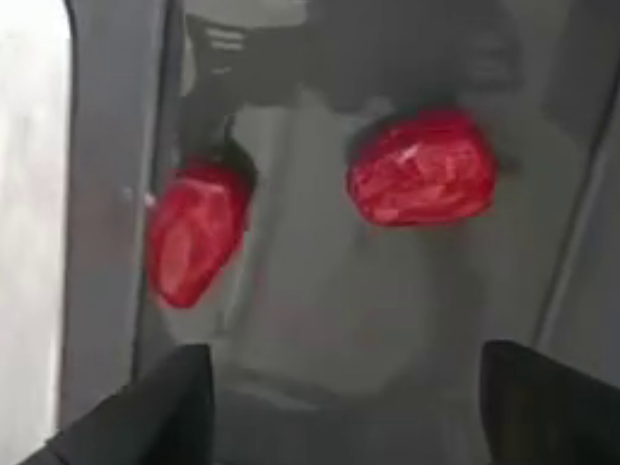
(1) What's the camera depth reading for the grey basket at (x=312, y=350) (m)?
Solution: 0.237 m
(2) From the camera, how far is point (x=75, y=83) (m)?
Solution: 0.213 m
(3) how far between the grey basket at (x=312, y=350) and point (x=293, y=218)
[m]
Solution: 0.043 m
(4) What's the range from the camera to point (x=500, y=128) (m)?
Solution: 0.214 m
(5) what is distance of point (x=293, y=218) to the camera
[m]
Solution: 0.223 m
